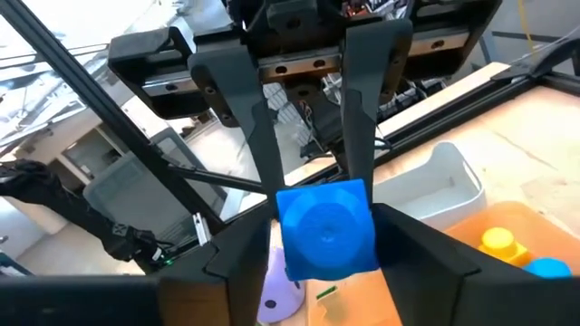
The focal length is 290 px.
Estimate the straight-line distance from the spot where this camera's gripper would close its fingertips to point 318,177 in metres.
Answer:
0.577

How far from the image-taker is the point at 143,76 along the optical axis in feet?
0.508

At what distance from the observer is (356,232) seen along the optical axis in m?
0.084

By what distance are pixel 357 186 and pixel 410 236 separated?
22 mm

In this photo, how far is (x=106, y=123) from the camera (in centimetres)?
58.7

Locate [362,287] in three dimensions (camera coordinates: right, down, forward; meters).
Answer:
(0.095, 0.164, 0.389)

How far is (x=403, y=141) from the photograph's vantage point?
60.0 cm

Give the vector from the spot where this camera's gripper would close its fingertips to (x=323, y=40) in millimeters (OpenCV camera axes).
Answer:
(6, -82, 39)

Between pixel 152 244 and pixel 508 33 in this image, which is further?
pixel 508 33

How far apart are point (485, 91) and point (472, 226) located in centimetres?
38.7

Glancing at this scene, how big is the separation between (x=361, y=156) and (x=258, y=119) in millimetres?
49

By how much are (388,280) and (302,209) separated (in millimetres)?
35

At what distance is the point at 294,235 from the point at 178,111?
130mm

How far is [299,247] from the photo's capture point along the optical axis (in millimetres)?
87

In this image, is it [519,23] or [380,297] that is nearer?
[380,297]

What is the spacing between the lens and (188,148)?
1174 millimetres

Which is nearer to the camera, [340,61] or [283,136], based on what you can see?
[340,61]

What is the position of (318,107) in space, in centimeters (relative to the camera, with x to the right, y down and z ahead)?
(5.3, -11.1, 56.5)

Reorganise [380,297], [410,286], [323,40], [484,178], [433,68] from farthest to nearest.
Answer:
[484,178] → [380,297] → [433,68] → [323,40] → [410,286]

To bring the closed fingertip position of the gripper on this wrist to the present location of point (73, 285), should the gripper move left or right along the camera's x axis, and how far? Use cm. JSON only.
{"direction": "left", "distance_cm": 3.6}

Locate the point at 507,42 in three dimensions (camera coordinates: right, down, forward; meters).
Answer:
(1.907, -1.079, 2.543)

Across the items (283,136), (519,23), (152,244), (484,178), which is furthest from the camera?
(283,136)

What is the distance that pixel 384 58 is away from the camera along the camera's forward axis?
0.131 metres

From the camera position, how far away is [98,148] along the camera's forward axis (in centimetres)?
442.4

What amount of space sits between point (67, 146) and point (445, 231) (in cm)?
520.5

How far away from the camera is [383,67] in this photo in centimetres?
13.2

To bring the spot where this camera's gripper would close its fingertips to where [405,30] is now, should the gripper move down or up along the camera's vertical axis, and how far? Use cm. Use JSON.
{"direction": "up", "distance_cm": 7.8}
